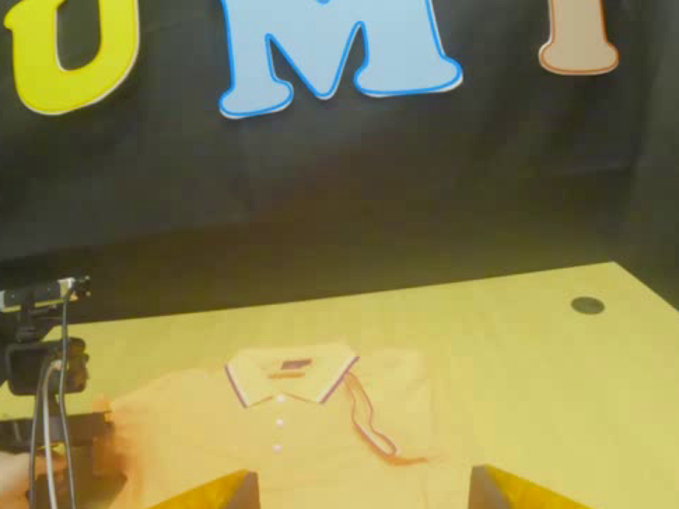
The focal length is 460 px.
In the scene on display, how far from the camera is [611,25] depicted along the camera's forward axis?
1.728 ft

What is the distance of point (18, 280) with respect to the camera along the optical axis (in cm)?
72.8

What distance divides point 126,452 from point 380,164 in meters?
0.56

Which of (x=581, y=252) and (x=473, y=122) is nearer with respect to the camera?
(x=473, y=122)

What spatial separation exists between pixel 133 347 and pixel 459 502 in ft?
1.80

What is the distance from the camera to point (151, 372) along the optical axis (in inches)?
22.95

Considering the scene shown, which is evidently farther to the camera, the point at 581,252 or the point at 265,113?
the point at 581,252

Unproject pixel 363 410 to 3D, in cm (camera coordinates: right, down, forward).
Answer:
(2.5, 19.4, 46.5)

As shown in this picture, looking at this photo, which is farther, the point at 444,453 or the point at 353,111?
the point at 353,111

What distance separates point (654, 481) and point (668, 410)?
0.388 ft

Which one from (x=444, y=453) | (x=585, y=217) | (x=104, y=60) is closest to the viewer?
(x=444, y=453)

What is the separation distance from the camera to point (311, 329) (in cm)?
65.4

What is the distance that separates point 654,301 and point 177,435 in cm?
72.7

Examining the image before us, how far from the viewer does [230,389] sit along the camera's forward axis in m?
0.52

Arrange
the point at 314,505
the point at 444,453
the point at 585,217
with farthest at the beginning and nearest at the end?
1. the point at 585,217
2. the point at 444,453
3. the point at 314,505

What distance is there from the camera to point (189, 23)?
573 mm

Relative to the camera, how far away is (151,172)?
0.66m

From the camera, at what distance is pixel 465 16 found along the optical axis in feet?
1.79

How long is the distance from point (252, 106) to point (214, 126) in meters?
0.07

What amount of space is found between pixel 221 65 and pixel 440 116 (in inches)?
13.20

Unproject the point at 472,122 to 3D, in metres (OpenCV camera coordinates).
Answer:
(0.194, -0.227, 0.620)

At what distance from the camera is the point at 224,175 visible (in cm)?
66.3

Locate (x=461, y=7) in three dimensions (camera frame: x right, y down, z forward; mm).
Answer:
(168, -412, 541)
